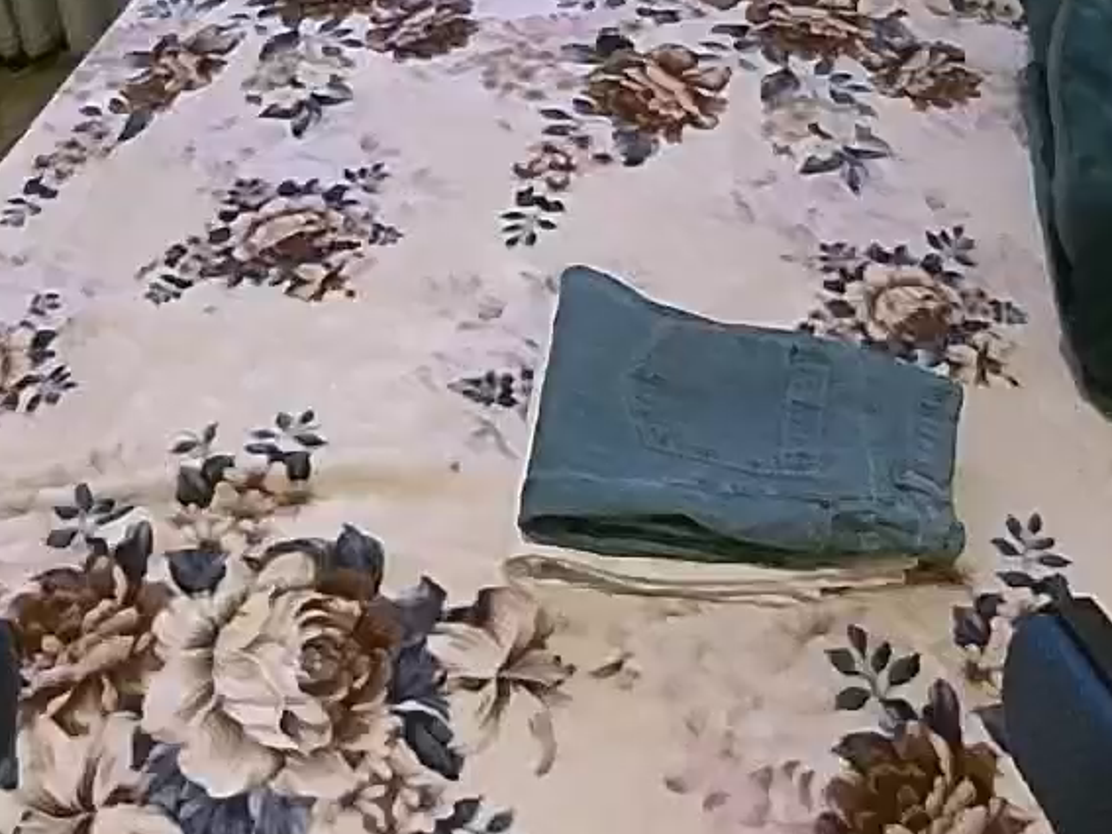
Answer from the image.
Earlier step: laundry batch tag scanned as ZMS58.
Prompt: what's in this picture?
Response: A folded pair of blue-green jeans lies on top of a cream folded cloth item on a floral-patterned sheet, with dark gripper parts at the edges.

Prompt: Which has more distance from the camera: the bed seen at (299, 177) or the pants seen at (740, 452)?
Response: bed

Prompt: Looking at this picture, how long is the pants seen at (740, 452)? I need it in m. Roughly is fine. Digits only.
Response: 0.31

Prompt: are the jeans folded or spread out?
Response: folded

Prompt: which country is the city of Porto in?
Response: Portugal

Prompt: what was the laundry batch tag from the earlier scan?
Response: The laundry batch tag was ZMS58.

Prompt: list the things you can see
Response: jeans, cream folded cloth, floral sheet, dark teal fabric, gripper parts

